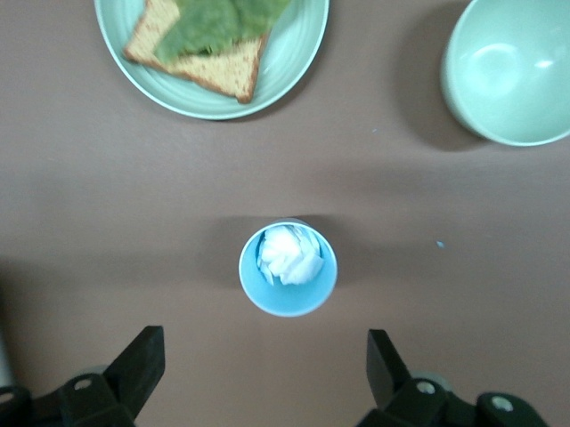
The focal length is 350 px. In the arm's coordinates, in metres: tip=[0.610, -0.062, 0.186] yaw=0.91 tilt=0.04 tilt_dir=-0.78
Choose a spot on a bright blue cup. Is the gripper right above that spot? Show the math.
Bright blue cup: at (280, 300)
Going straight down, the gripper lands at: (277, 264)
Gap right in the picture ≈ 0.002 m
Gap up in the picture ≈ -0.027 m
Picture right, in the arm's axes = (cos(yaw), sin(yaw)) = (cos(0.91), sin(0.91)) = (0.614, 0.790)
Picture up, in the arm's axes = (-sin(yaw), cos(yaw)) = (-0.790, 0.614)
Move = gap right × picture right + gap up × picture up = 0.002 × (0.614, 0.790) + (-0.027) × (-0.790, 0.614) = (0.023, -0.015) m
Target = tip + move = (0.610, -0.062) + (0.023, -0.015) = (0.633, -0.077) m
Length of the move = √(0.023² + (-0.015)²) = 0.027 m
Lined up (within 0.02 m)? 0.027 ≥ 0.02, so no
